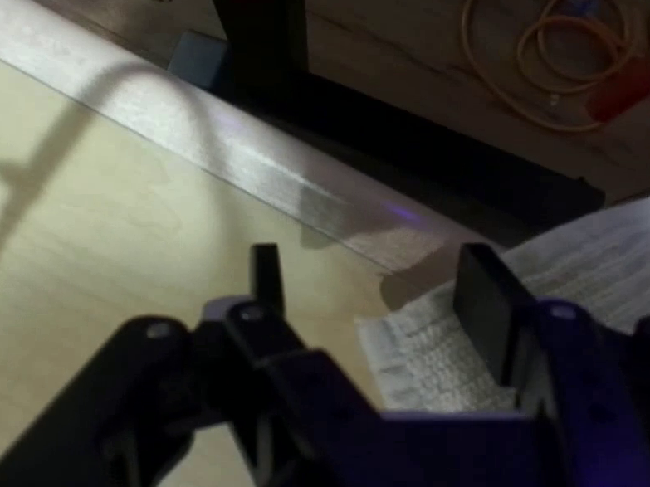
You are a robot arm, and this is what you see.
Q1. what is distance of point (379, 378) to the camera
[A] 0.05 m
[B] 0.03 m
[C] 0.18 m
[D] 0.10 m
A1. [C]

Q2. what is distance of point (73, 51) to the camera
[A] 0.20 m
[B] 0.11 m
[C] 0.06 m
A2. [A]

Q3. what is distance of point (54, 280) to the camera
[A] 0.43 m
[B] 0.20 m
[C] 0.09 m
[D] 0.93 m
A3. [B]

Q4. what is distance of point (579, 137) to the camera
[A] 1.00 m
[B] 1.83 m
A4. [A]

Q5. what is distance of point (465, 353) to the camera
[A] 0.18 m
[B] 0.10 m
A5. [A]

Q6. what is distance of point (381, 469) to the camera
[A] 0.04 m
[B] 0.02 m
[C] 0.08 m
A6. [C]

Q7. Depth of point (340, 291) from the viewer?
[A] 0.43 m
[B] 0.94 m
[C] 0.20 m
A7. [C]

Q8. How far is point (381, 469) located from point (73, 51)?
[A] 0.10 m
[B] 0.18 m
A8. [B]

